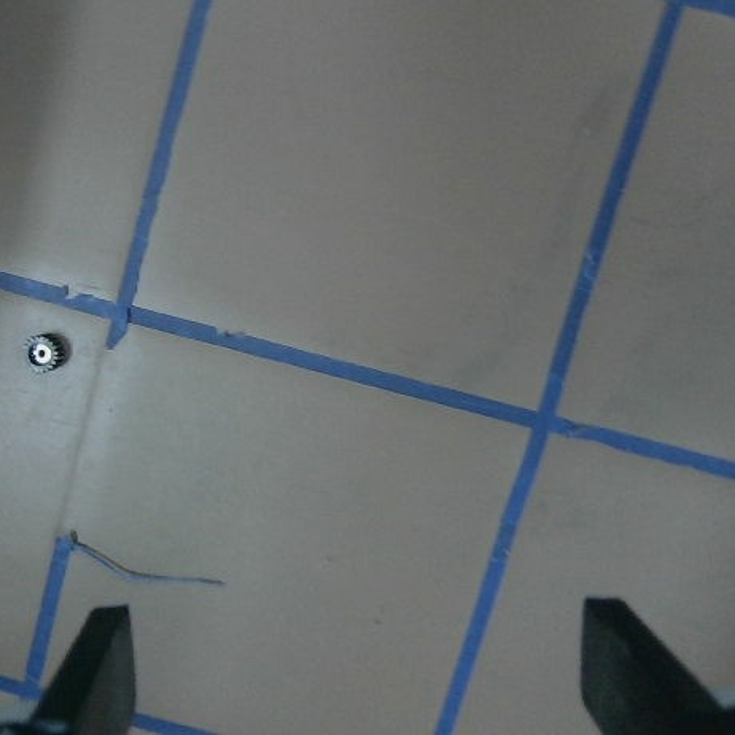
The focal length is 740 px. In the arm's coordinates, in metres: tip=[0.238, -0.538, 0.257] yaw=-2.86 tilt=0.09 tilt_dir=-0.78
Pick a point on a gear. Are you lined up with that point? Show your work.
Gear: at (45, 349)
Spot straight below the gripper: (340, 437)
Offset right in the picture ~ -0.167 m
Offset up in the picture ~ 0.055 m
Picture right, in the arm's axes = (cos(yaw), sin(yaw)) = (cos(-2.86), sin(-2.86)) = (-0.961, -0.278)
Picture up, in the arm's axes = (-sin(yaw), cos(yaw)) = (0.278, -0.961)
Move = offset right * picture right + offset up * picture up = -0.167 * (-0.961, -0.278) + 0.055 * (0.278, -0.961) = (0.176, -0.006) m
New position = tip + move = (0.238, -0.538) + (0.176, -0.006) = (0.414, -0.544) m
Length of the move = sqrt(0.176**2 + (-0.006)**2) = 0.176 m
Lined up (within 0.02 m)? 0.176 >= 0.02, so no
